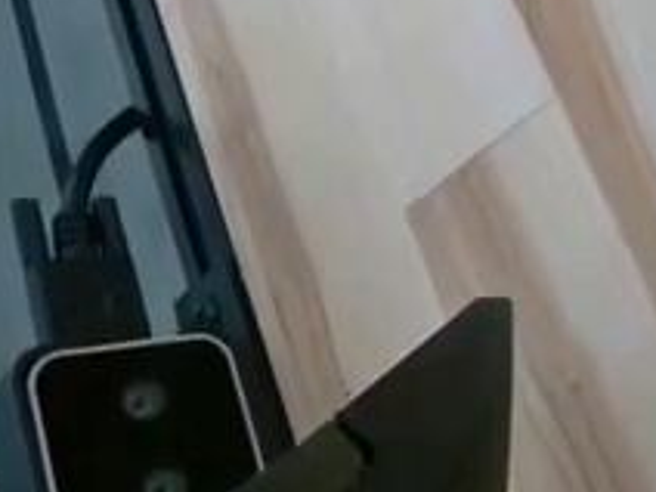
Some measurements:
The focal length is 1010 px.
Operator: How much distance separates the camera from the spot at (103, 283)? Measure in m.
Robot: 0.236 metres
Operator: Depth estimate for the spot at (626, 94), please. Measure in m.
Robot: 0.160 metres
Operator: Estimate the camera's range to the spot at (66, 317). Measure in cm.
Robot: 22.6 centimetres
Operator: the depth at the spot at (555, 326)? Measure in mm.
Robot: 174 millimetres
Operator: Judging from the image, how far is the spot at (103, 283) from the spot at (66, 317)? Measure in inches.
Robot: 0.5 inches
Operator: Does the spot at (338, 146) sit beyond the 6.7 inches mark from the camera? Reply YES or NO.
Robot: YES
